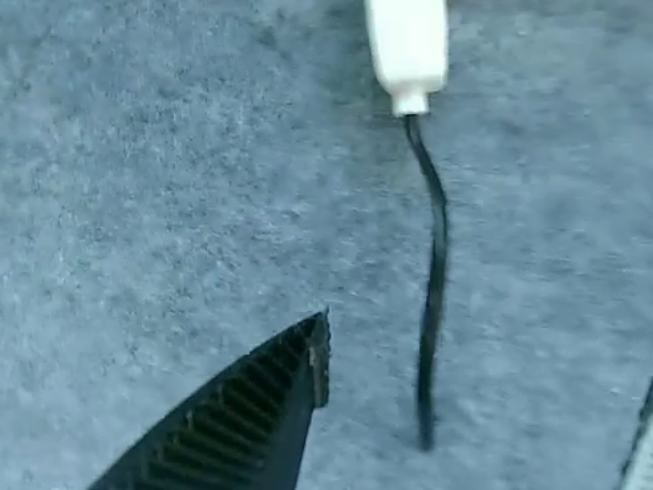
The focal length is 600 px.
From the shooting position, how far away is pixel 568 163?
0.606 ft

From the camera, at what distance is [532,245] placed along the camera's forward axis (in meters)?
0.192

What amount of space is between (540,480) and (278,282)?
0.115 m

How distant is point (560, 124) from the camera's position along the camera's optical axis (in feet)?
0.601

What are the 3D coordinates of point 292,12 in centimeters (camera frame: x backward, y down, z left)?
(-19.9, -7.6, 1.1)

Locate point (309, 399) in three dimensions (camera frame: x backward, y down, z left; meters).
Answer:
(-0.121, 0.031, 0.003)

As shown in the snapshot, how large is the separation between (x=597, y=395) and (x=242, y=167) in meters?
0.143

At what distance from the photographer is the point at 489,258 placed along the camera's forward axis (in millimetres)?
196

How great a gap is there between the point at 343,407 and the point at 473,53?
0.131 meters

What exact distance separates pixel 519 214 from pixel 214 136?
108 millimetres

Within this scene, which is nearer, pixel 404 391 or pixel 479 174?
pixel 479 174

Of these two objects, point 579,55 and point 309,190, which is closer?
point 579,55

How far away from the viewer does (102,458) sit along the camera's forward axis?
253 millimetres

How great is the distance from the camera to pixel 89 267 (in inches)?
9.33

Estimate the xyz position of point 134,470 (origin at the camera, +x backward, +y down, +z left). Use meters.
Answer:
(-0.086, 0.032, 0.027)

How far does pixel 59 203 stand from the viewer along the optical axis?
0.771 ft

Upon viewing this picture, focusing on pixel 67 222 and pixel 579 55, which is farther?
pixel 67 222

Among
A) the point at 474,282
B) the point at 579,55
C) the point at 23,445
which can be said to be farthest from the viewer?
the point at 23,445

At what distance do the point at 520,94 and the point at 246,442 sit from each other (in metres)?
0.139

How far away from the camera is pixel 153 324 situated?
0.769 ft

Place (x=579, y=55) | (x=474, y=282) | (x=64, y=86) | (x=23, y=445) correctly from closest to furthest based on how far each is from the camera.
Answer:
(x=579, y=55) < (x=474, y=282) < (x=64, y=86) < (x=23, y=445)

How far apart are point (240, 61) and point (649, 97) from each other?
130 millimetres

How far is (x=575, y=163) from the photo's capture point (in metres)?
0.184
